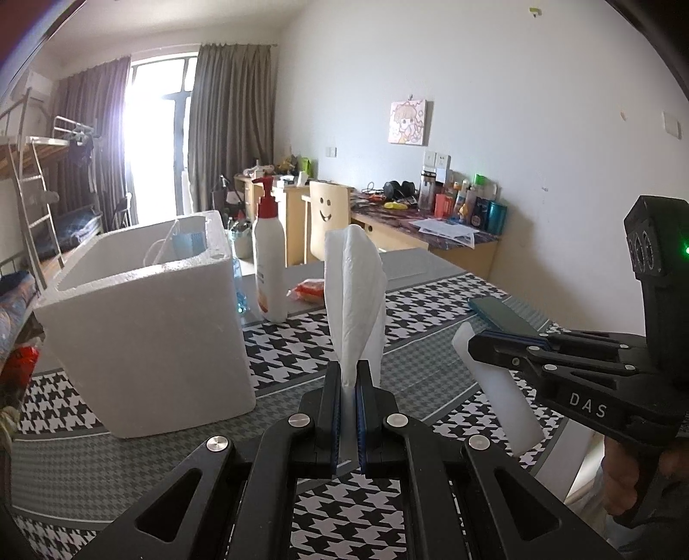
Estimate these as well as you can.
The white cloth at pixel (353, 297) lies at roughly 5 inches from the camera.
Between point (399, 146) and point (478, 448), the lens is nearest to point (478, 448).
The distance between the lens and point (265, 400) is 10 inches.
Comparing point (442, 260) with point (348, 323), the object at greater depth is point (442, 260).
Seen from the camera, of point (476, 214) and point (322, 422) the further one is point (476, 214).
